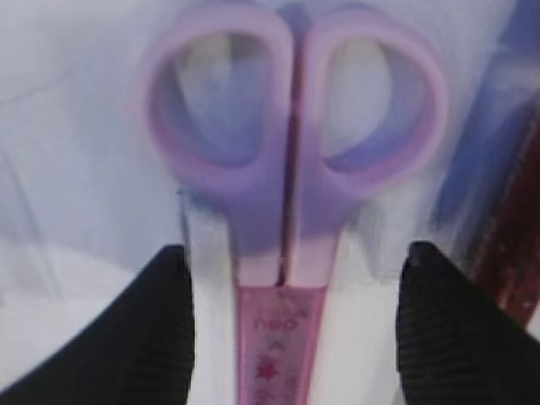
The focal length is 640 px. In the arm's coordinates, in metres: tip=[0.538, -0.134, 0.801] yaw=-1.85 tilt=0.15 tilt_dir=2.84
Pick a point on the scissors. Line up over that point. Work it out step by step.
Scissors: at (287, 197)
Where the gripper would land: (293, 262)
Offset right in the picture ≈ -0.001 m
Offset up in the picture ≈ 0.014 m
Picture right, in the arm's axes = (cos(yaw), sin(yaw)) = (cos(-1.85), sin(-1.85)) = (-0.276, -0.961)
Picture up, in the arm's axes = (-sin(yaw), cos(yaw)) = (0.961, -0.276)
Move = offset right × picture right + offset up × picture up = -0.001 × (-0.276, -0.961) + 0.014 × (0.961, -0.276) = (0.014, -0.003) m
New position = tip + move = (0.538, -0.134) + (0.014, -0.003) = (0.552, -0.137) m
Length of the move = √(0.014² + (-0.003)²) = 0.014 m
Already lined up (within 0.02 m)? 0.014 < 0.02, so yes
